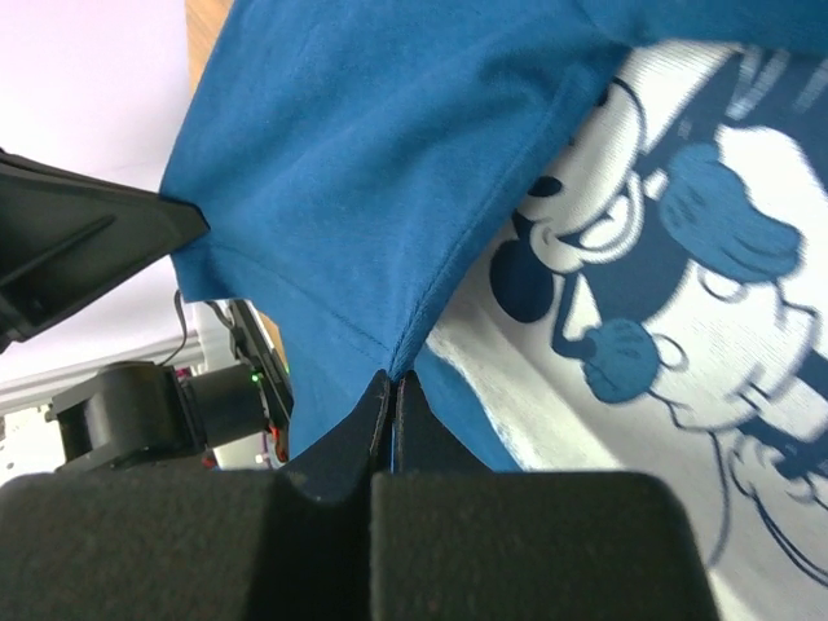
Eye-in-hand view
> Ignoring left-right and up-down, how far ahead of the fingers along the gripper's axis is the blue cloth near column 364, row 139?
5.7cm
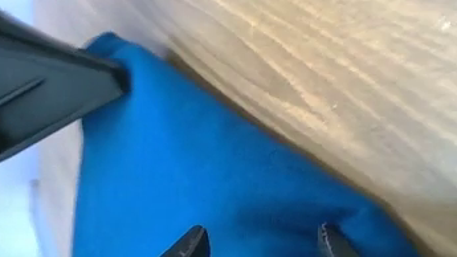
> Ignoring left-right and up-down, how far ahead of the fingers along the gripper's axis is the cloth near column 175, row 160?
5.2cm
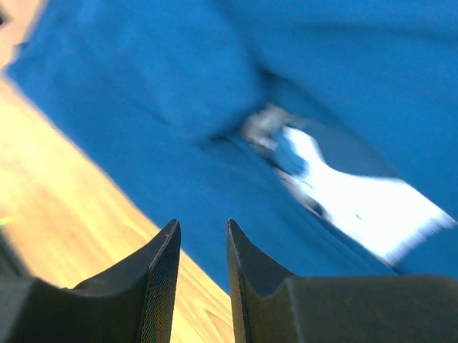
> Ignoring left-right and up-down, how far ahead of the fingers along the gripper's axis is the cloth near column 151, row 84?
10.9cm
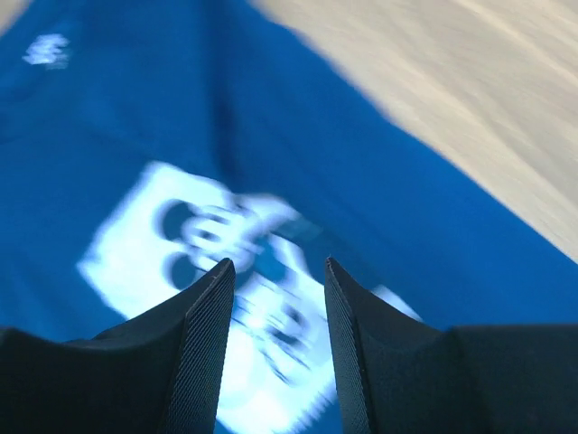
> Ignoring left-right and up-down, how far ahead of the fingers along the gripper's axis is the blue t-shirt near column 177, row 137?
11.1cm
